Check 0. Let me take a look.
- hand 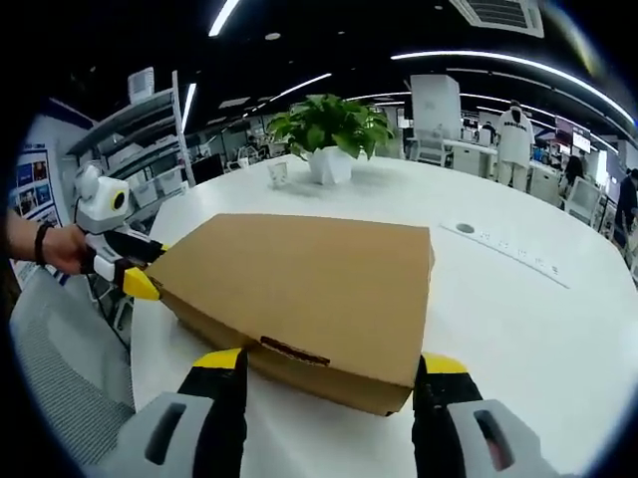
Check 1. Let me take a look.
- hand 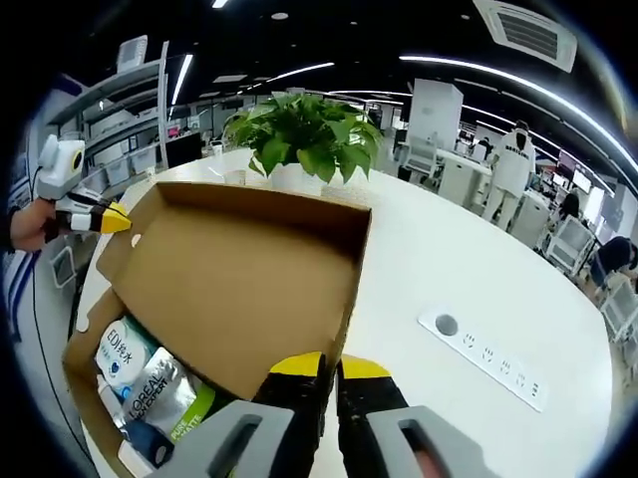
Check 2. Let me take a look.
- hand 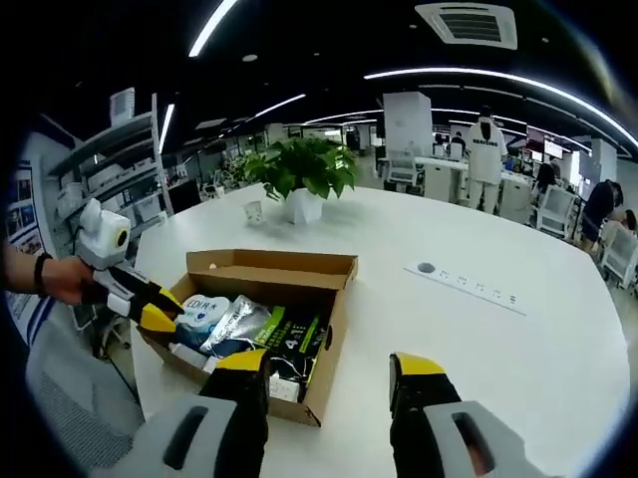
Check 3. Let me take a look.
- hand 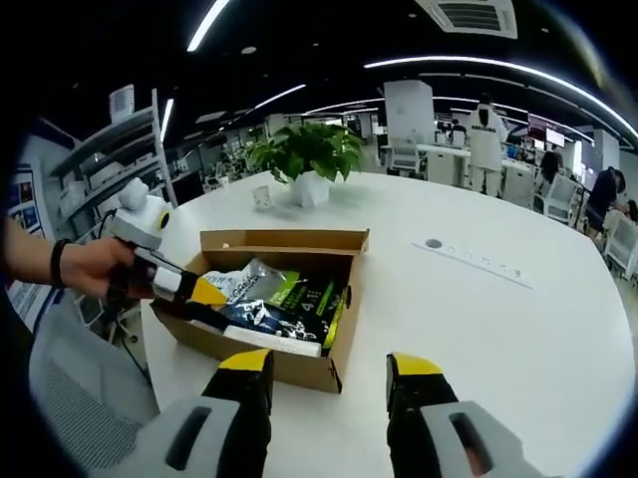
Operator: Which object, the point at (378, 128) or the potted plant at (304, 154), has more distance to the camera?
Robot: The point at (378, 128).
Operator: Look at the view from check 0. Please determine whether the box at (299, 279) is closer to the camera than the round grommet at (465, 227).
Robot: Yes.
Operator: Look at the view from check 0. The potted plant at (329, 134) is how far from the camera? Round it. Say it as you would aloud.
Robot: Fifty-three centimetres.
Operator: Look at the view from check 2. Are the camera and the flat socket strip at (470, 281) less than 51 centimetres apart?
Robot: Yes.
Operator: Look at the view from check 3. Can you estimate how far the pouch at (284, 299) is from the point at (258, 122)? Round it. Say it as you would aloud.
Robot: Six hundred eighty-two centimetres.
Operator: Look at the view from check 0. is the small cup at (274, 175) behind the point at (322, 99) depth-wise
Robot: Yes.
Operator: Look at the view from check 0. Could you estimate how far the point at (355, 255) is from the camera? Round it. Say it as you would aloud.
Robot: Fifteen centimetres.
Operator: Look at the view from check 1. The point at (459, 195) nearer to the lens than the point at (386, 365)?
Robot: No.
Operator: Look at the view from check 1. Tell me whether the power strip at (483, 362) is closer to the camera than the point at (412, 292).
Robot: Yes.
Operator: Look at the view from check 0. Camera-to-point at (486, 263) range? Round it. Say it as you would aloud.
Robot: Twenty-six centimetres.
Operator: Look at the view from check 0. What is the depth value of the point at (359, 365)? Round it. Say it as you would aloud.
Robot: Eight centimetres.
